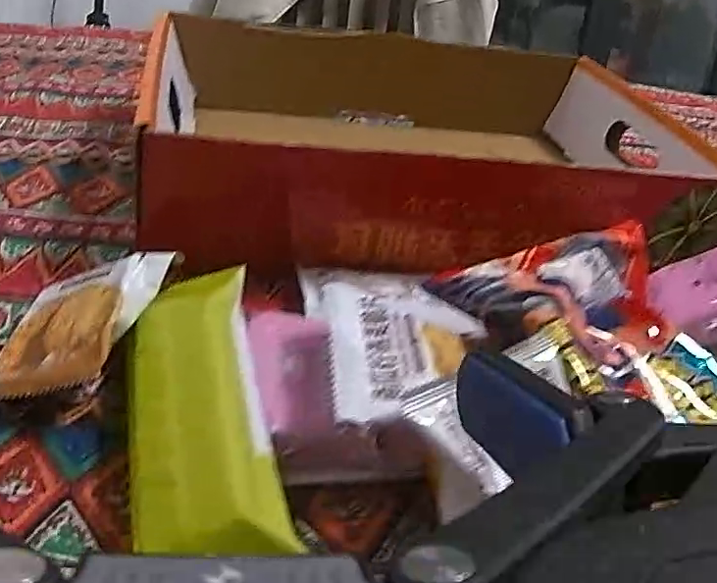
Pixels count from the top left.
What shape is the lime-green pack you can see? It is a long, roughly rectangular pack.
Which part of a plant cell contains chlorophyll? The chloroplasts
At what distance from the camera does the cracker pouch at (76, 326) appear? 24.2 cm
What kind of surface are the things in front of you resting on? A colorful patterned cloth
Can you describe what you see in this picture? Several packaged items, many of them snack-like packets, lie on a patterned cloth in front of an open cardboard box, with dark gripper parts at the bottom of the view.
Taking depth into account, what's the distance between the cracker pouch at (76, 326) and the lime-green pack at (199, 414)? 6.1 cm
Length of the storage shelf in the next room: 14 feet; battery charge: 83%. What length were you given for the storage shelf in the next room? 14 feet
